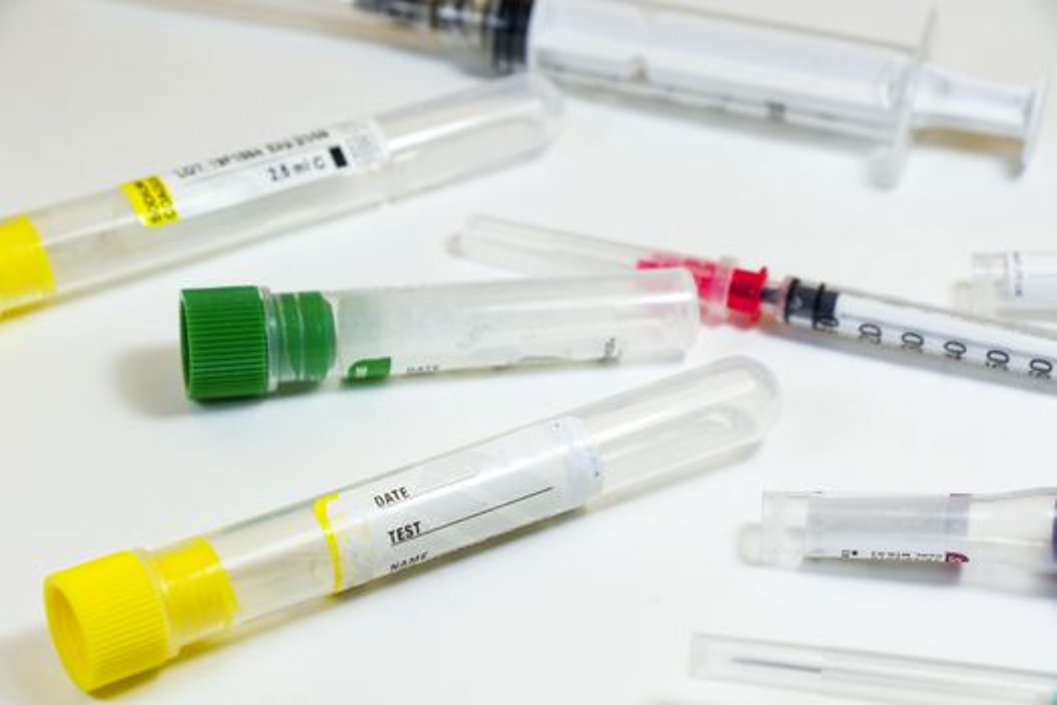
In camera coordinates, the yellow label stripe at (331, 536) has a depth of 28.7 centimeters.
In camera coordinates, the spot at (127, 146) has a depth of 36.1 centimeters.
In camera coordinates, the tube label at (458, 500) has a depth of 29.2 centimeters.
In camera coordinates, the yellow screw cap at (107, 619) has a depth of 27.4 centimeters.
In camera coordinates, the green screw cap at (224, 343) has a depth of 30.7 centimeters.
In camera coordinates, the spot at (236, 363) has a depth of 30.9 centimeters.
